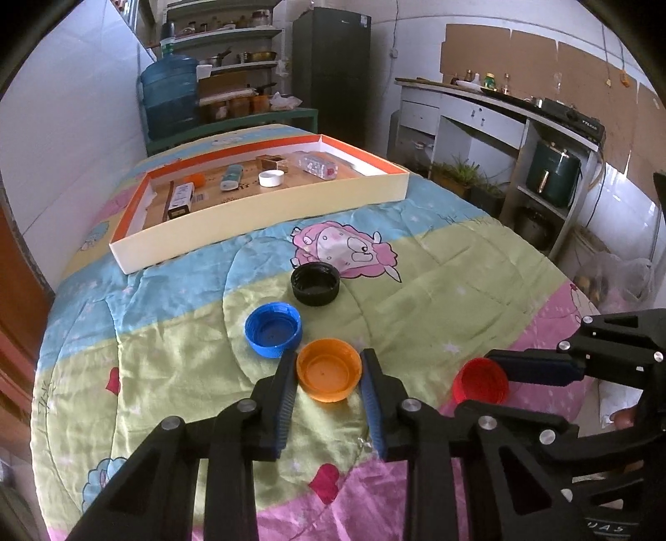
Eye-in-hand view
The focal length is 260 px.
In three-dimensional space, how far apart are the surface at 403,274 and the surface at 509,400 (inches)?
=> around 4.4 in
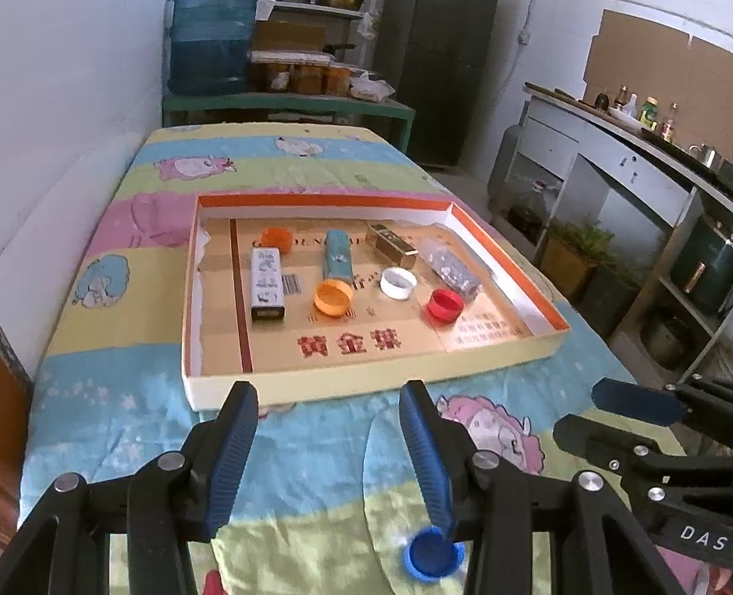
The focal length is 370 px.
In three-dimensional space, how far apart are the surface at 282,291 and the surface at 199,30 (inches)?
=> around 39.2 in
